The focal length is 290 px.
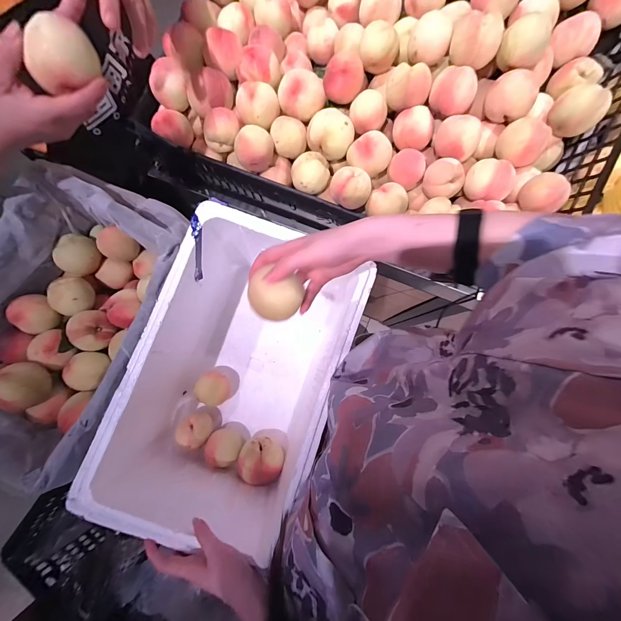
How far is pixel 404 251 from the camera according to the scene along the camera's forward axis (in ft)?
0.96

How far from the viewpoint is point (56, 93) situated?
1.075ft

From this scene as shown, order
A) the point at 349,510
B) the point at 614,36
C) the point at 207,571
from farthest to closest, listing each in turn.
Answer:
1. the point at 614,36
2. the point at 207,571
3. the point at 349,510

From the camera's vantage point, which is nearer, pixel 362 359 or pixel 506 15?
pixel 362 359

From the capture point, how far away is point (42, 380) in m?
0.49

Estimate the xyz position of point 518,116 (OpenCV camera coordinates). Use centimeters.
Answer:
(33.8, -31.5, 46.5)

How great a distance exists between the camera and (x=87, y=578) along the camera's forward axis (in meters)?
0.91

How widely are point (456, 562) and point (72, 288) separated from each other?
63.8cm

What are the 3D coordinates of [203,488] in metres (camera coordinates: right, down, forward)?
(-0.193, 0.321, 0.518)

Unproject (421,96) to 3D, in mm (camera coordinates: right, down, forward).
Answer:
(189, -363, 486)

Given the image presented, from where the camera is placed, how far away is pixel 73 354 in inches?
20.27

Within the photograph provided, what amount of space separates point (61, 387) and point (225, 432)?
30.1cm

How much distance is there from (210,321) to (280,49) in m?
0.55

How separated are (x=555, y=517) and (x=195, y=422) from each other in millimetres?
572

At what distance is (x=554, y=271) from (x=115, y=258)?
2.179 ft

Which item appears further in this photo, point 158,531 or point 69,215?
point 69,215

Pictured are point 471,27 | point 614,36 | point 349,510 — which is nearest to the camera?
point 349,510

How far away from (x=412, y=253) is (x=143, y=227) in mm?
417

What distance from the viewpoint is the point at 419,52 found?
467 mm

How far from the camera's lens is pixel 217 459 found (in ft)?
1.79

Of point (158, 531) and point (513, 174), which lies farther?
point (513, 174)

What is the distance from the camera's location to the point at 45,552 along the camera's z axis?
911mm

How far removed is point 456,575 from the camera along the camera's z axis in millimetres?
121
